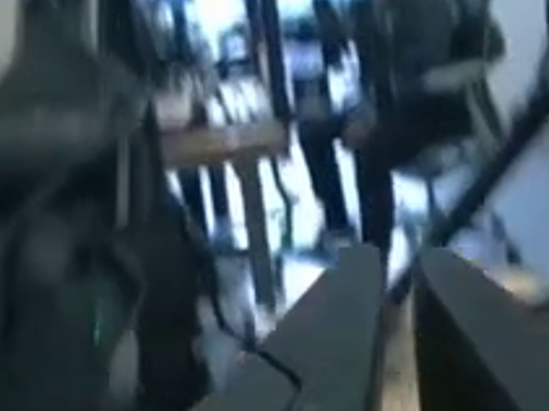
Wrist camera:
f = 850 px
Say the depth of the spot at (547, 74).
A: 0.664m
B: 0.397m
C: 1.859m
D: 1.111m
A: 0.664m

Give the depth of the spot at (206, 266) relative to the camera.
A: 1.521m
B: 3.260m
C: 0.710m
C: 0.710m

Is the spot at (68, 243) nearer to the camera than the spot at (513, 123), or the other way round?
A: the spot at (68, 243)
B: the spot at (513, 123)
A: the spot at (68, 243)

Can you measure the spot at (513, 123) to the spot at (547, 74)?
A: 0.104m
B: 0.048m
B: 0.048m

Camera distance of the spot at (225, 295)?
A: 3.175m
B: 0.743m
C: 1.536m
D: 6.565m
B: 0.743m

